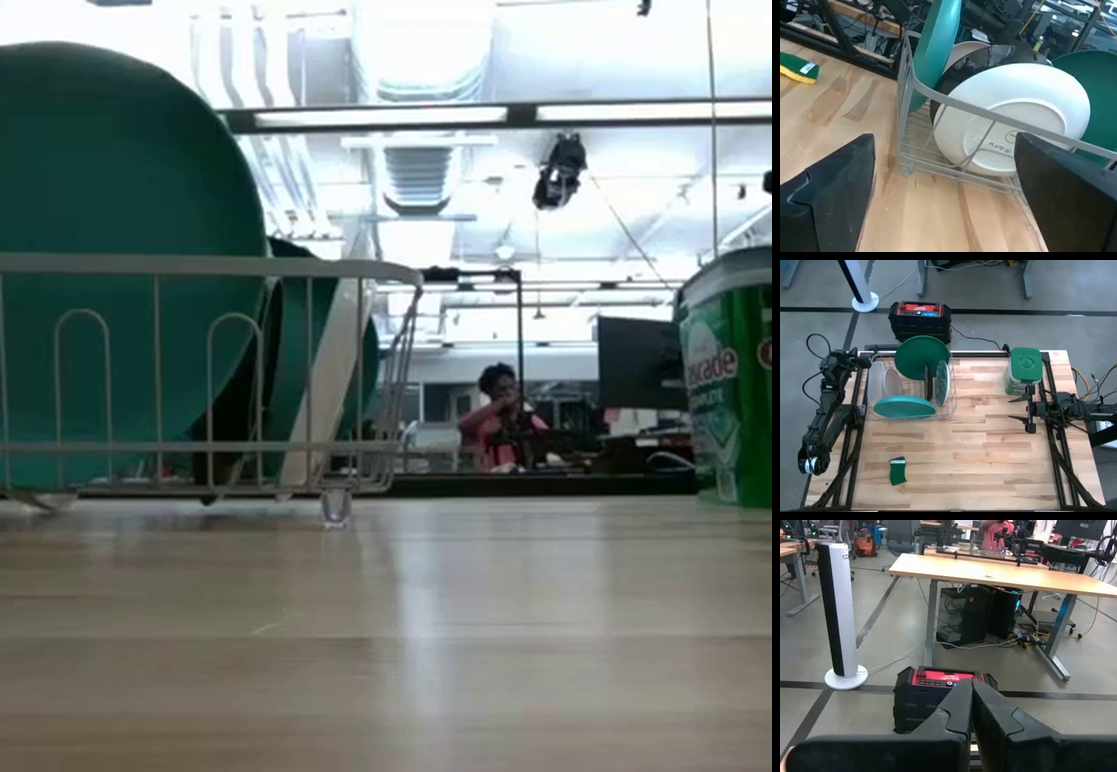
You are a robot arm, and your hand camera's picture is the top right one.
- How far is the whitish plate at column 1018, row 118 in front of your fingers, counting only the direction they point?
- It's 9.2 in.
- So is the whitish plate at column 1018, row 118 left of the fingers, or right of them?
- I'm going with right.
